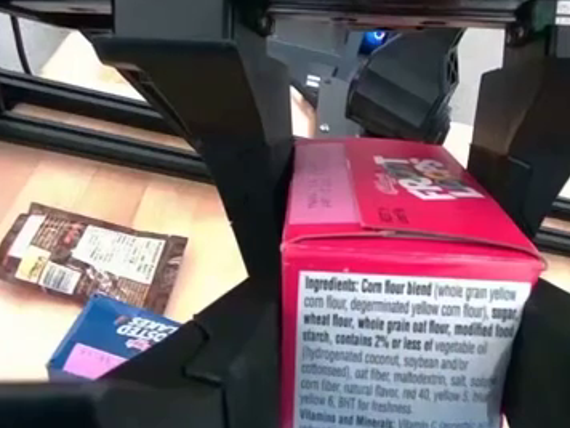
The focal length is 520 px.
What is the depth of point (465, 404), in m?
0.088
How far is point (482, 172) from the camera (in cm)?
11.9
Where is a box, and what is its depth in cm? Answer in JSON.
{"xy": [412, 263], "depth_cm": 8.1}
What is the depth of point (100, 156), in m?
0.472
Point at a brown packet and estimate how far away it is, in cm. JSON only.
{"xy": [80, 257], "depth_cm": 39.1}
